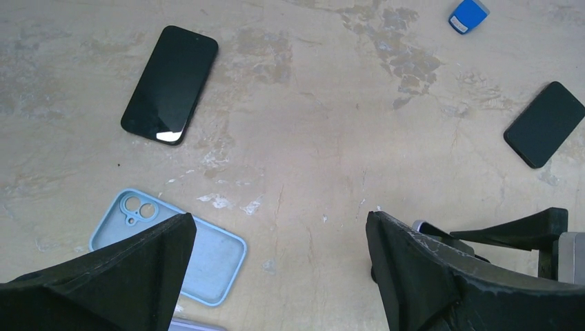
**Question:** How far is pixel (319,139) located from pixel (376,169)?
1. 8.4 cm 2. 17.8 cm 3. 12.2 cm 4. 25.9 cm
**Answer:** 1

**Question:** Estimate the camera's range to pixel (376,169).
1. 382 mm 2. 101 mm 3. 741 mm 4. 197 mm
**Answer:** 1

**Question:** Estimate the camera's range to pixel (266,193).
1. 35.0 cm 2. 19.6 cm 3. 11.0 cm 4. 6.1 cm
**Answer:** 1

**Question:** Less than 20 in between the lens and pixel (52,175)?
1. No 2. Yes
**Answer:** 2

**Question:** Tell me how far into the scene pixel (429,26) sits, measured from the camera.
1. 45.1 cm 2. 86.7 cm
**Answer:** 1

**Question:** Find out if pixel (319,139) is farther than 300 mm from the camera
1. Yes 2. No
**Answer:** 1

